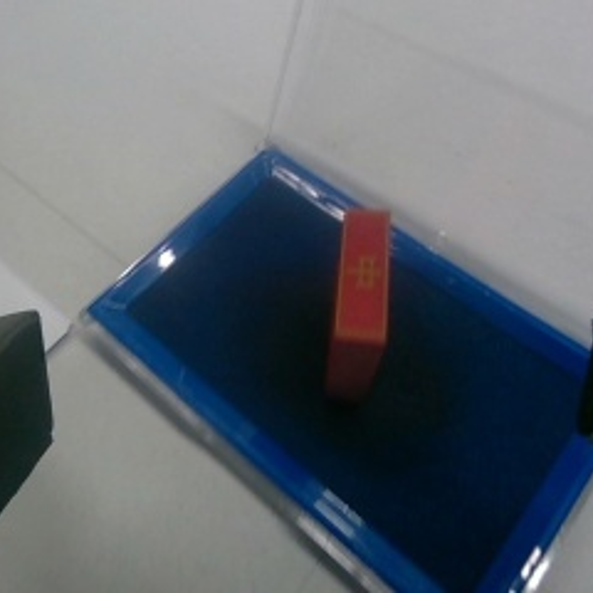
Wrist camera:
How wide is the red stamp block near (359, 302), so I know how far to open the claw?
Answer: 1.1 centimeters.
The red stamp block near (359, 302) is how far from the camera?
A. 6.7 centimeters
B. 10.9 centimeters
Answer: B
